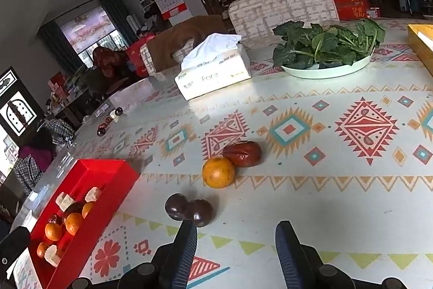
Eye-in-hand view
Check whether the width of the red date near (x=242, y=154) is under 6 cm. yes
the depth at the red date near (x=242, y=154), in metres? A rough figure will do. Depth: 0.23 m.
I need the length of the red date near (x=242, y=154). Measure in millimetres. I make the red date near (x=242, y=154) about 43 mm.
